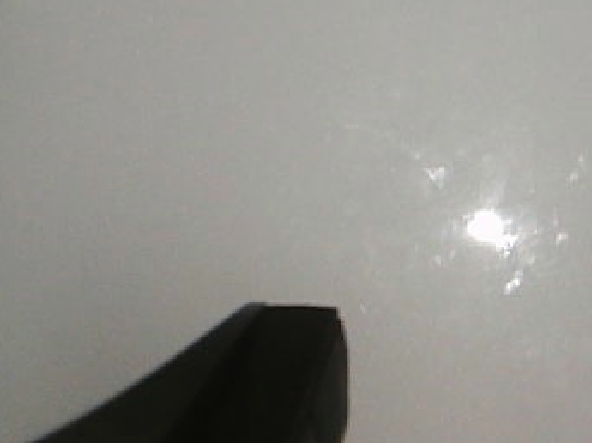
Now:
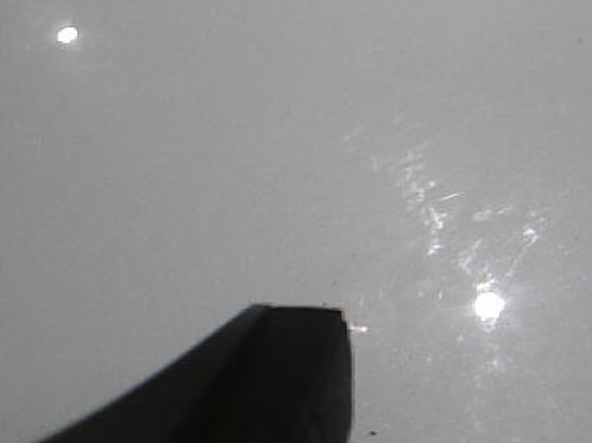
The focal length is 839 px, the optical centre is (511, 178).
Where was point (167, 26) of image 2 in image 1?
[157, 224]
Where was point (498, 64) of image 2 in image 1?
[514, 288]
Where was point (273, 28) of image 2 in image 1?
[272, 230]
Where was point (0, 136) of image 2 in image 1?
out of view
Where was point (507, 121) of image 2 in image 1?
[527, 368]
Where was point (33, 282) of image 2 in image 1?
out of view
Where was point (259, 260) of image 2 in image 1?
out of view
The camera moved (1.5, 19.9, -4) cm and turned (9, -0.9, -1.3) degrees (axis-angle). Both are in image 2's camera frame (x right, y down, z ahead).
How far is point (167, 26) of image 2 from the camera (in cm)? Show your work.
In image 1: (157, 224)
Lens distortion: small
With the camera's turn undone = (157, 224) rotated by (-9, 0.9, 1.3) degrees = (163, 350)
Parallax in y = 350 - 26 = 324 px
Pixels from centre = 350 - 178 = 172 px
Depth = (focal length * move down - pixels from centre * move ahead) / parallax = (839 * 19.9 - 172 * (-4)) / 324 = (16696.1 - (-688)) / 324 = 17384.1 / 324 = 53.7 cm
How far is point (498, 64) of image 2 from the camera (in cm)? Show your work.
In image 1: (514, 288)
Lens distortion: small
With the camera's turn undone = (514, 288) rotated by (-9, 0.9, 1.3) degrees = (523, 426)
Parallax in y = 426 - 64 = 362 px
Pixels from centre = 426 - 178 = 248 px
Depth = (focal length * move down - pixels from centre * move ahead) / parallax = (839 * 19.9 - 248 * (-4)) / 362 = (16696.1 - (-992)) / 362 = 17688.1 / 362 = 48.9 cm
